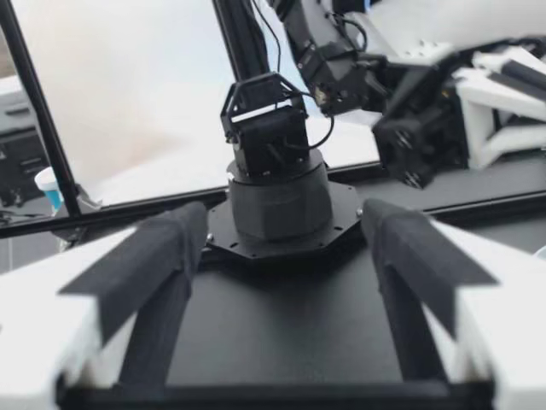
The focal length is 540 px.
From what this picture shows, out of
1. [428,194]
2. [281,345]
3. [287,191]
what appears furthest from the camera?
[428,194]

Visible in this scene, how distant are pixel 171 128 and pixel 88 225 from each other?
19.8 centimetres

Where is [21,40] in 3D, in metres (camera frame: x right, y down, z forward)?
(-0.336, -0.233, 0.734)

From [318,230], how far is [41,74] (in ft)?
1.493

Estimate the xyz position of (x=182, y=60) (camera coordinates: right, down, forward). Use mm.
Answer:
(-132, -229, 814)

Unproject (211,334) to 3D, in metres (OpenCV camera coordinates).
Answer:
(-0.058, 0.119, 0.534)

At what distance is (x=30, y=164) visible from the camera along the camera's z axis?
3.189m

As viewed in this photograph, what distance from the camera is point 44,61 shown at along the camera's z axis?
762 mm

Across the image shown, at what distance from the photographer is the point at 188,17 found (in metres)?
0.789

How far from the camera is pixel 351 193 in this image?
2.362ft

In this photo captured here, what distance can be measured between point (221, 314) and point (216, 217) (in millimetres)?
193

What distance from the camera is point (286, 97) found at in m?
0.585

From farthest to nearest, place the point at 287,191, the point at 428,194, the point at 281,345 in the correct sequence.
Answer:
the point at 428,194, the point at 287,191, the point at 281,345

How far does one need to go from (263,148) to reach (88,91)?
13.74 inches

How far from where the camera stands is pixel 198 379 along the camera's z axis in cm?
48.0

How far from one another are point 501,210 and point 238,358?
380 mm

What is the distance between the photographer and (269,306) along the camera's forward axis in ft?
1.842

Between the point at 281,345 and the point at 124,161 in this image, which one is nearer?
the point at 281,345

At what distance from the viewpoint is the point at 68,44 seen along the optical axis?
76.5 cm

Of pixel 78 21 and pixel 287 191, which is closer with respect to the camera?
pixel 287 191

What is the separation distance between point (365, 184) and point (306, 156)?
7.91 inches

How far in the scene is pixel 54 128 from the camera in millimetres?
796

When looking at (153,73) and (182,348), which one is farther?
(153,73)
